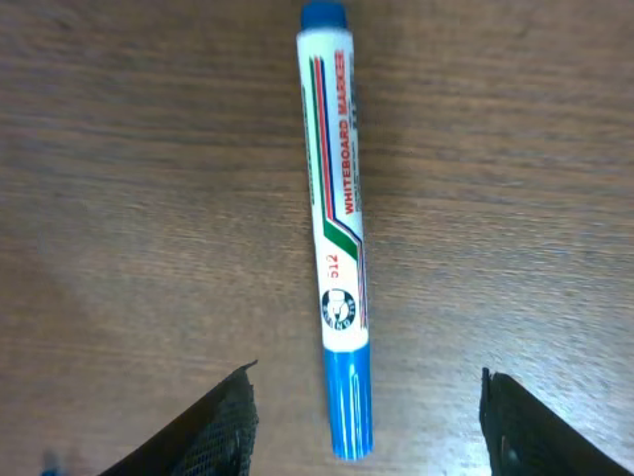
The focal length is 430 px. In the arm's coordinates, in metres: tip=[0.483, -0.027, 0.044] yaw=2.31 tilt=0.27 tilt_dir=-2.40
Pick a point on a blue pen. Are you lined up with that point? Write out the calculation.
Blue pen: at (324, 40)
Going straight down, the gripper lands at: (371, 327)
Error right in the picture ≈ -0.013 m
Error up in the picture ≈ 0.084 m
Picture right, in the arm's axes = (cos(yaw), sin(yaw)) = (cos(2.31), sin(2.31)) = (-0.674, 0.739)
Picture up, in the arm's axes = (-sin(yaw), cos(yaw)) = (-0.739, -0.674)
Move = error right × picture right + error up × picture up = -0.013 × (-0.674, 0.739) + 0.084 × (-0.739, -0.674) = (-0.053, -0.066) m
Target = tip + move = (0.483, -0.027) + (-0.053, -0.066) = (0.430, -0.093) m
Distance to move = √((-0.053)² + (-0.066)²) = 0.085 m
Lined up (within 0.02 m)? 0.085 ≥ 0.02, so no
